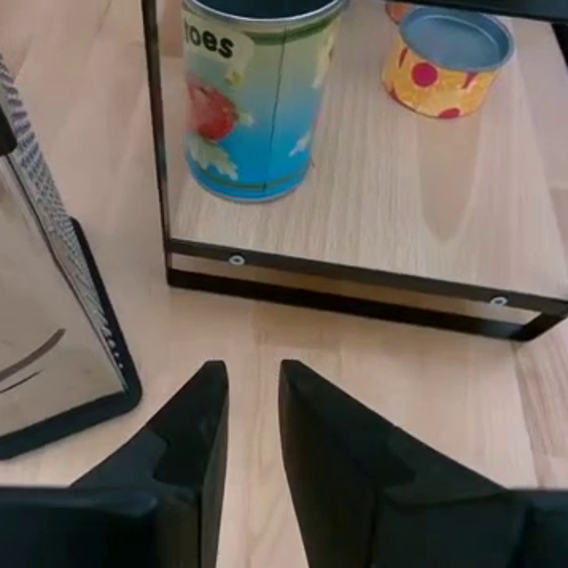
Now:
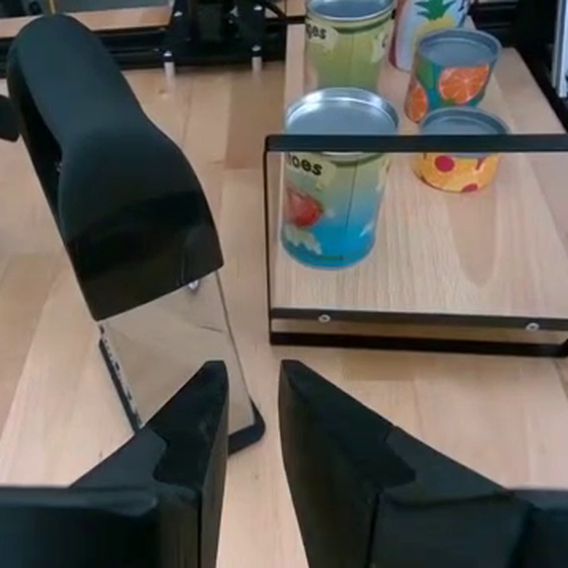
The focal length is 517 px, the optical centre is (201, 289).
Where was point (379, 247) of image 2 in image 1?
[316, 174]
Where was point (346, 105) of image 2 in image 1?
out of view
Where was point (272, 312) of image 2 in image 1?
[170, 244]
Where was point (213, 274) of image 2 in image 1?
out of view
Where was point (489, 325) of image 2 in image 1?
[444, 293]
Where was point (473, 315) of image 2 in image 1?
[427, 279]
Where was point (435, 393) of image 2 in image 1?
[363, 370]
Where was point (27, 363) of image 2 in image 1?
out of view
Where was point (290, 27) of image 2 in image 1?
out of view
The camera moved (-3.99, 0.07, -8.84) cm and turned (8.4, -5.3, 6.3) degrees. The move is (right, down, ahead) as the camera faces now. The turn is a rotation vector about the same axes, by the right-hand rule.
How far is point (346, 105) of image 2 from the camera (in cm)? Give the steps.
Match in image 1: out of view, so can't triangulate
Depth ≈ 31.2 cm
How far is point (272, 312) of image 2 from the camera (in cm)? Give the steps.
Match in image 1: (170, 244)
Lens distortion: small
Without the rotation = (170, 244) rotated by (-8.4, 5.3, -6.3) degrees = (217, 321)
Parallax in x = 217 − 272 = -55 px
Pixels from centre = 217 − 201 = 16 px
Depth = (focal length × move right − pixels from centre × move ahead) / parallax = (517 × (-3.99) − 16 × (-8.84)) / (-55) = (-2062.83 − (-141.44)) / (-55) = -1921.39 / (-55) = 34.9 cm
